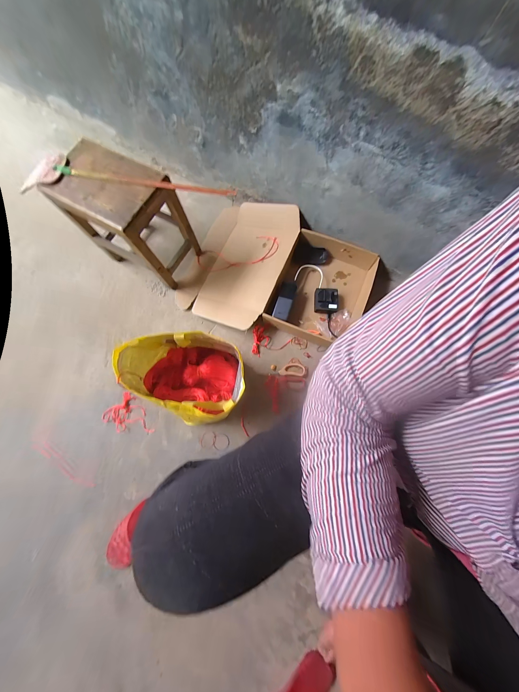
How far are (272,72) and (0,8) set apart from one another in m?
0.963

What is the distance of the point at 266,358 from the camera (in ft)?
2.455

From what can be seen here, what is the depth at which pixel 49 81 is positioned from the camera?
869 mm

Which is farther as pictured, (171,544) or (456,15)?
(456,15)

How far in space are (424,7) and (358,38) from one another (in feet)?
0.294

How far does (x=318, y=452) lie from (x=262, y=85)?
749mm

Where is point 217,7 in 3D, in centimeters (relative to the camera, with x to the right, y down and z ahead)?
(-8.3, -65.8, 45.7)

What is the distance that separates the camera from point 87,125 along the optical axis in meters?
0.996

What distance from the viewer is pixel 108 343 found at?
2.585ft

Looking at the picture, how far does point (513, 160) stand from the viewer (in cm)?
40.8

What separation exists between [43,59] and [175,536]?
142.8cm

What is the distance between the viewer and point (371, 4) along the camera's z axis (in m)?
0.354

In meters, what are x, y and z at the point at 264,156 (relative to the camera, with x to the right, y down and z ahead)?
(0.013, -0.534, 0.662)

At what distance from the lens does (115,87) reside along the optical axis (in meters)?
0.718

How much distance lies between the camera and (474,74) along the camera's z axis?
0.355m

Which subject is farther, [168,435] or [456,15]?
[168,435]

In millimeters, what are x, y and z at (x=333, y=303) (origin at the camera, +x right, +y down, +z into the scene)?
(235, -137, 750)

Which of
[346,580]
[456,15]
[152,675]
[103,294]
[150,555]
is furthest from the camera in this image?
[103,294]

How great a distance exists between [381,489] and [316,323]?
0.601 m

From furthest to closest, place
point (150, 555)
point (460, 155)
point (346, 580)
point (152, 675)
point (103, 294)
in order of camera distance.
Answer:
point (103, 294)
point (152, 675)
point (460, 155)
point (150, 555)
point (346, 580)

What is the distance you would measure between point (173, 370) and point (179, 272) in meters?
0.395

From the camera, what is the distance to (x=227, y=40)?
48.1 centimetres

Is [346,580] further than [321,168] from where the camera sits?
No
